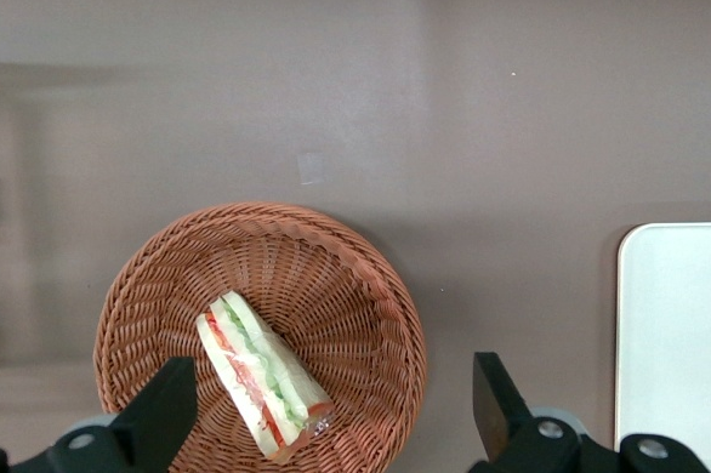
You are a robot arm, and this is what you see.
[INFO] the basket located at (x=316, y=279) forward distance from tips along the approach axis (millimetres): 286
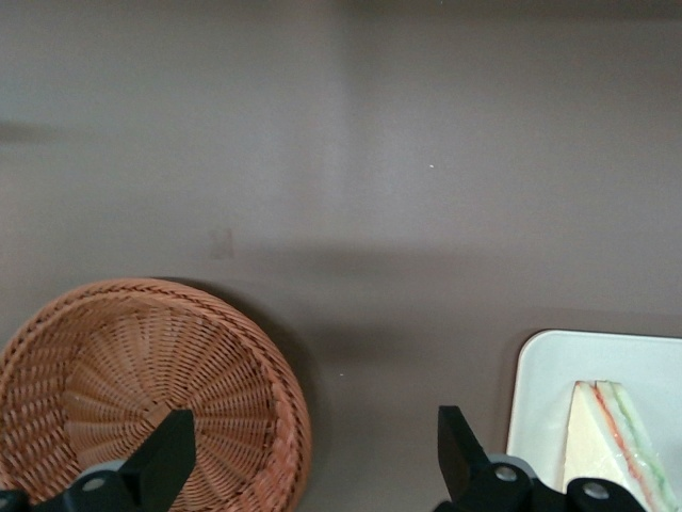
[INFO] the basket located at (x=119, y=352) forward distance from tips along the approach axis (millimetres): 241
